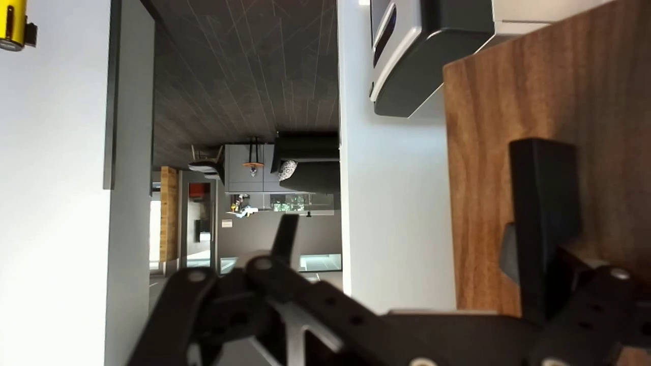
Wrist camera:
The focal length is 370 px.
Now find how far point (130, 229) is from point (370, 260). In centimetres, please.
166
nearer the camera? point (76, 341) or point (288, 351)
point (288, 351)
Please report the distance between the lens and point (130, 229). In centimetres, please.
205
